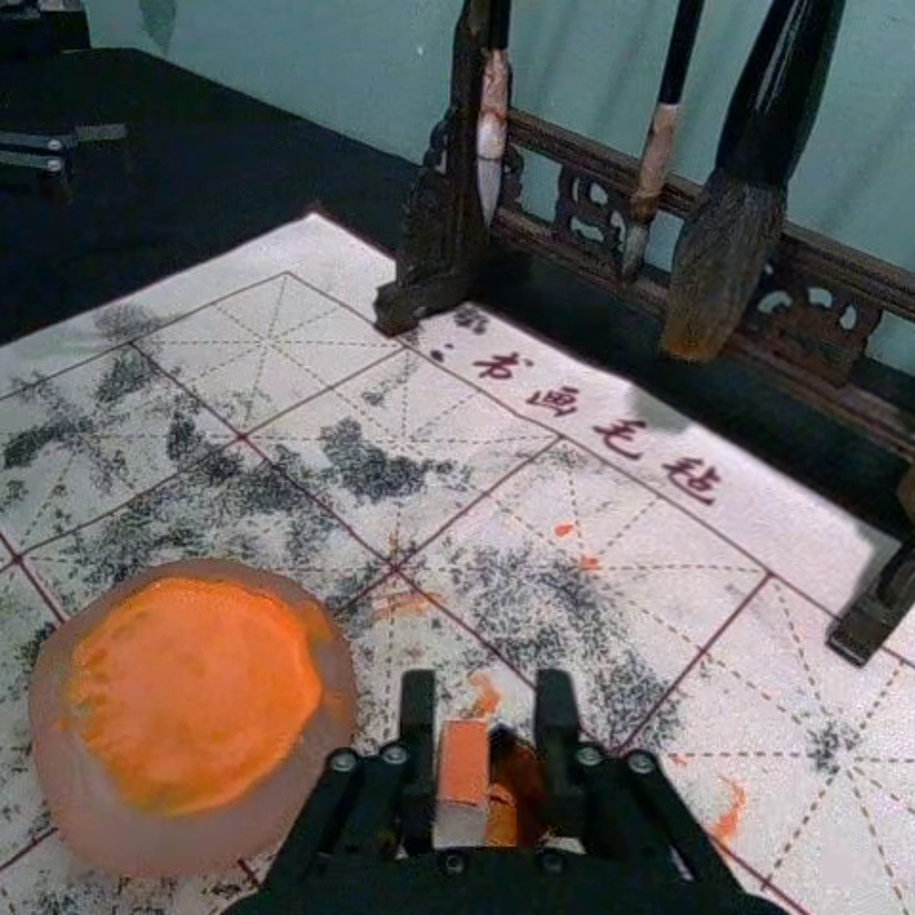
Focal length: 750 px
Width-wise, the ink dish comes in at 94 mm.
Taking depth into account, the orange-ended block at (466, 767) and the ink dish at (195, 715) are 110 mm apart.
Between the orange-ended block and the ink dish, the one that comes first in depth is the orange-ended block.
